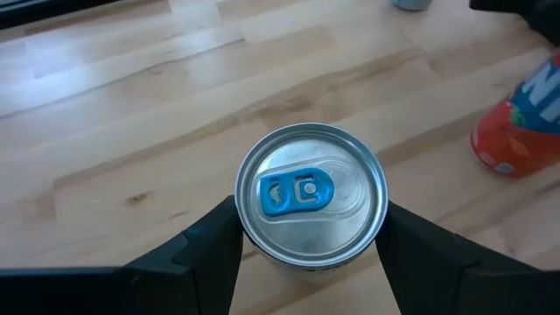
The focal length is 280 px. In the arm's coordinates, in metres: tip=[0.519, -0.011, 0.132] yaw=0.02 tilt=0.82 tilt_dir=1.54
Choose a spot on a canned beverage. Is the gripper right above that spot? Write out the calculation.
Canned beverage: at (311, 197)
Where the gripper would land: (308, 209)
Gap right in the image ≈ -0.001 m
Gap up in the image ≈ 0.000 m
Image right, in the arm's axes = (cos(yaw), sin(yaw)) = (cos(0.02), sin(0.02)) = (1.000, 0.020)
Image up, in the arm's axes = (-sin(yaw), cos(yaw)) = (-0.020, 1.000)
Move = gap right × image right + gap up × image up = -0.001 × (1.000, 0.020) + 0.000 × (-0.020, 1.000) = (-0.001, 0.000) m
New position = tip + move = (0.519, -0.011) + (-0.001, 0.000) = (0.518, -0.011) m
Length of the move = √((-0.001)² + 0.000²) = 0.001 m
Lined up (within 0.02 m)? 0.001 < 0.02, so yes
